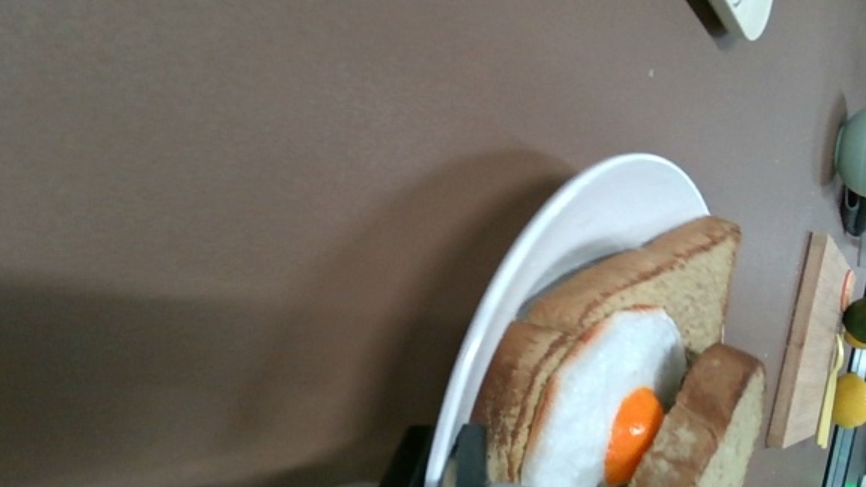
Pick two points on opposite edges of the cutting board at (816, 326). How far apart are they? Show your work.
Physical size: about 23.5 cm
Edges: (792, 443), (835, 242)
Size in the image = sqrt((835 - 792)^2 + (443 - 242)^2) = 206 px
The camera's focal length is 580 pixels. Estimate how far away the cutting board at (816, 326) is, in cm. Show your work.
Depth = focal length * physical size / size in the image = 580 * 23.5 / 206 = 66.2 cm
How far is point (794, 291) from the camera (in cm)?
60.3
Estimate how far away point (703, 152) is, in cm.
33.1
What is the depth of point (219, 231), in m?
0.120
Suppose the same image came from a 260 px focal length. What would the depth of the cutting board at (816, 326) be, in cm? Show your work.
Depth = focal length * physical size / size in the image = 260 * 23.5 / 206 = 29.7 cm
